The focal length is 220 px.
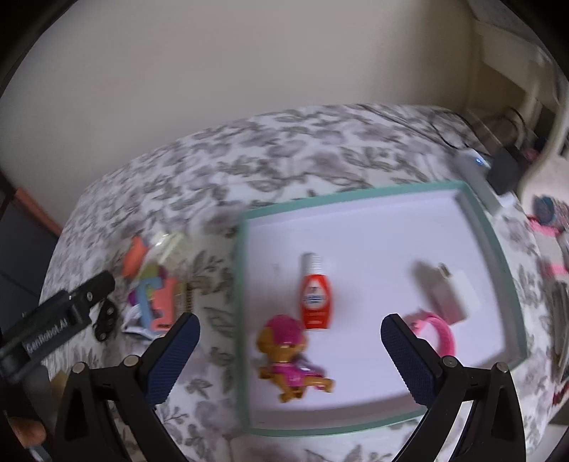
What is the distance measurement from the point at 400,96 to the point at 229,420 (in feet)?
2.199

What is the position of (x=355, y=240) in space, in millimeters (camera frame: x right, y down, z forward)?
(74, -11, 234)

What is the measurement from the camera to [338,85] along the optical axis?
378 mm

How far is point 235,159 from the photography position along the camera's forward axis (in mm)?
358

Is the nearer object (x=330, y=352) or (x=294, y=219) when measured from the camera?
(x=330, y=352)

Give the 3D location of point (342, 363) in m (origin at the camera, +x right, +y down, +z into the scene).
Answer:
(0.050, 0.104, 0.179)

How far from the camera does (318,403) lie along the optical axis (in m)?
0.165

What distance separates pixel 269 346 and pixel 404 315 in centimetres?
13.1

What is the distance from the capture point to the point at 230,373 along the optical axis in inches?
7.71

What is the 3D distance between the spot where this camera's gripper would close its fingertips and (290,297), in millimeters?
92

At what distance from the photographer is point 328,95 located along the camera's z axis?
400 mm

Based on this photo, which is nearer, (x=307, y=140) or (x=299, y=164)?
(x=299, y=164)

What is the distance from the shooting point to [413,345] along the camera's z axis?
73mm

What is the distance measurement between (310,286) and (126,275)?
0.917 ft

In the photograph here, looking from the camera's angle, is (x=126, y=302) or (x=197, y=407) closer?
(x=197, y=407)

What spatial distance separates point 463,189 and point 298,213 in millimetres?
227

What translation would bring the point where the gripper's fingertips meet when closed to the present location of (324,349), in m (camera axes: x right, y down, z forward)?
(0.032, 0.056, 0.060)

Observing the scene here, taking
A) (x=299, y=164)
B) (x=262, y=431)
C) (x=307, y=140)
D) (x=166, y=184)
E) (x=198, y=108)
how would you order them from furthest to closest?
(x=198, y=108)
(x=166, y=184)
(x=307, y=140)
(x=299, y=164)
(x=262, y=431)

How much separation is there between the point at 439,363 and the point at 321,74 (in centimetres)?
52.1

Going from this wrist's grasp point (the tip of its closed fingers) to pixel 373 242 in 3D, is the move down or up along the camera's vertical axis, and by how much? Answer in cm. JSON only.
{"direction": "up", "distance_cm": 4.5}

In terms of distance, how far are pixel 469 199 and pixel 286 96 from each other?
0.422m

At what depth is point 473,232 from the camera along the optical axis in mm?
203

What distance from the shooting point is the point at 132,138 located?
1.537 ft

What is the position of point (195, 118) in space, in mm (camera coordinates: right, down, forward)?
(-236, -334, 446)

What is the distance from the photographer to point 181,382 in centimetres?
19.7

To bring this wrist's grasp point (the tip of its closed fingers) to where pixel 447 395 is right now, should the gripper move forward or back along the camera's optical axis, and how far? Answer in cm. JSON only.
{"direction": "back", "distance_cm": 8.6}

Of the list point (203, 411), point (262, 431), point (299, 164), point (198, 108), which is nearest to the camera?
point (262, 431)
